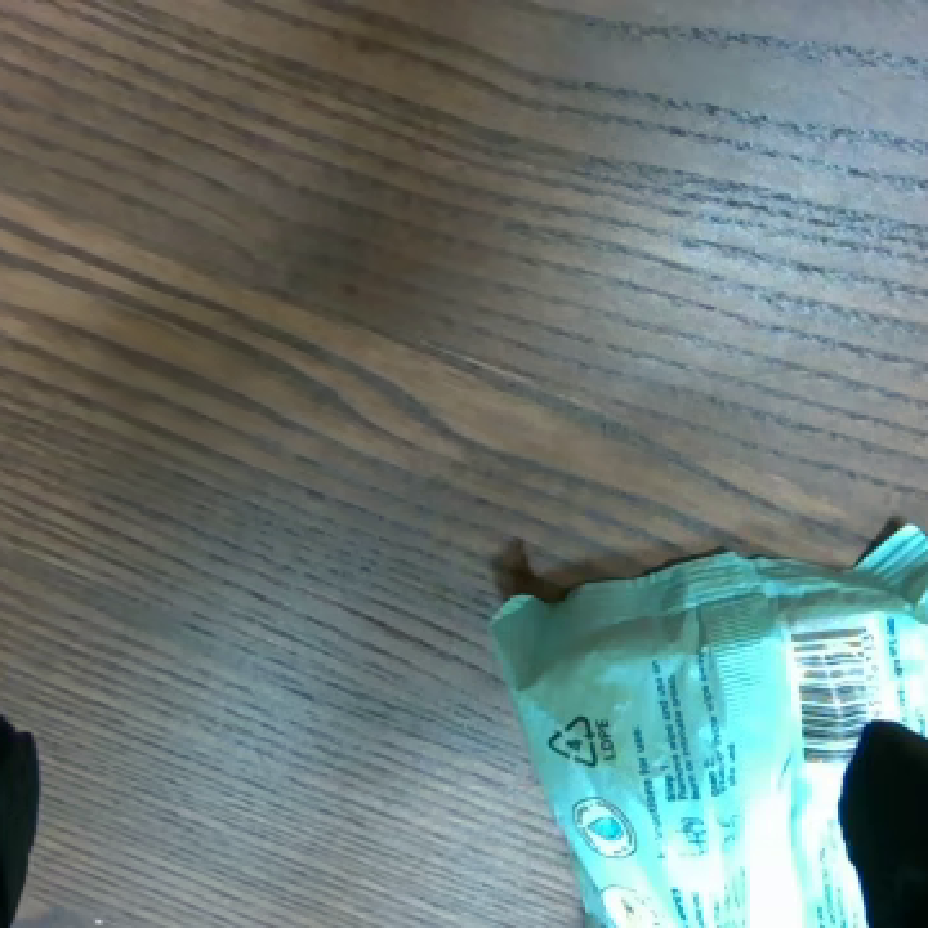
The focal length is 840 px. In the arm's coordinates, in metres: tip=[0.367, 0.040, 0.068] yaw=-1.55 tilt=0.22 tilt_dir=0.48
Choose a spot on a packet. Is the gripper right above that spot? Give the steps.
Packet: at (705, 679)
Spot straight below the gripper: (456, 537)
Error right in the image ≈ 0.047 m
Error up in the image ≈ -0.018 m
Image right, in the arm's axes = (cos(yaw), sin(yaw)) = (cos(-1.55), sin(-1.55)) = (0.021, -1.000)
Image up, in the arm's axes = (-sin(yaw), cos(yaw)) = (1.000, 0.021)
Move = error right × image right + error up × image up = 0.047 × (0.021, -1.000) + (-0.018) × (1.000, 0.021) = (-0.017, -0.047) m
Goal = tip + move = (0.367, 0.040) + (-0.017, -0.047) = (0.350, -0.007) m
Distance to move = √((-0.017)² + (-0.047)²) = 0.050 m
Lined up (within 0.02 m)? 0.050 ≥ 0.02, so no
